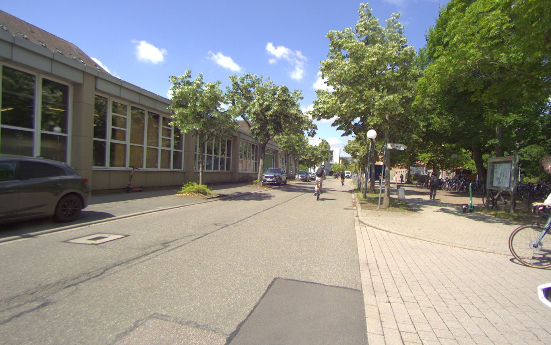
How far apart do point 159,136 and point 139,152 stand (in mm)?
1650

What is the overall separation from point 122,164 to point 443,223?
531 inches

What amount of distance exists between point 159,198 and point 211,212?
132 inches

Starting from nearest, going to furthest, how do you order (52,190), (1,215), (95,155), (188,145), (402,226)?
(1,215) → (52,190) → (402,226) → (95,155) → (188,145)

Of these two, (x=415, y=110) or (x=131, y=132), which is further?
(x=131, y=132)

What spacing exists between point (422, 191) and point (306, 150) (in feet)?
90.8

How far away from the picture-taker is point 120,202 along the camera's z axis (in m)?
9.11

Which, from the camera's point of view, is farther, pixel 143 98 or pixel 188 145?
pixel 188 145

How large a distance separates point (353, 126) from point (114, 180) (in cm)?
1605

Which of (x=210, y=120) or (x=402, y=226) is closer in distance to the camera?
(x=402, y=226)

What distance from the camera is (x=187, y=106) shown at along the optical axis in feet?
39.6

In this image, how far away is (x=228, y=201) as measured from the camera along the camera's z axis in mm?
11113

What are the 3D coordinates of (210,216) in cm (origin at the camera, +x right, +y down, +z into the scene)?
(-185, 109, 777)

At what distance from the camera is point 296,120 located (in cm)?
1868

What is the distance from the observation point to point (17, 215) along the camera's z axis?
6.13m

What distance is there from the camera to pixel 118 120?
43.8ft

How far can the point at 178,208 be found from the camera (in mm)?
8903

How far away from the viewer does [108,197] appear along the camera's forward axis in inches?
390

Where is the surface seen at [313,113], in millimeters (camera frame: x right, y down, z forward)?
(2677, -4354, 21135)

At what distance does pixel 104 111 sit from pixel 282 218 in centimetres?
975

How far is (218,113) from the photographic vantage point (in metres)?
12.0

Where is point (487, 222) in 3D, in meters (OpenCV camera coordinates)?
(6.19, 1.37, 8.33)

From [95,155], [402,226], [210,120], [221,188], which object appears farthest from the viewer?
[221,188]
